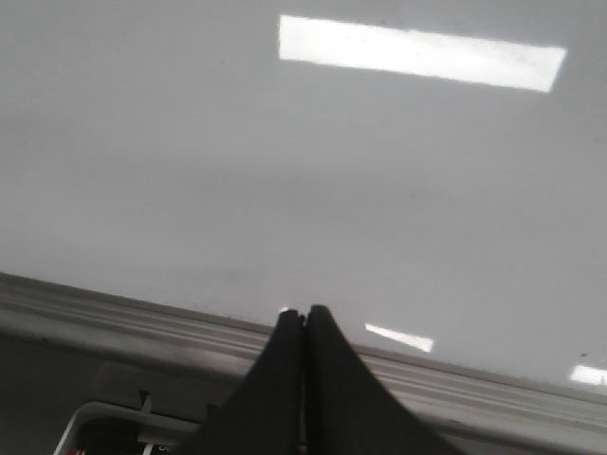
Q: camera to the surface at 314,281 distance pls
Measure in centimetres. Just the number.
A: 20.6
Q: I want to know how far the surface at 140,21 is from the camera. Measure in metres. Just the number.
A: 0.225
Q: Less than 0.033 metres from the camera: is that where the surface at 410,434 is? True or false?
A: false
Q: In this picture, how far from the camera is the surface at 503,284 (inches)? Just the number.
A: 7.9
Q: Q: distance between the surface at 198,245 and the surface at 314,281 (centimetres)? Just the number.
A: 5.5
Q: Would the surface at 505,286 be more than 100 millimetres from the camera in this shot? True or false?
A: true
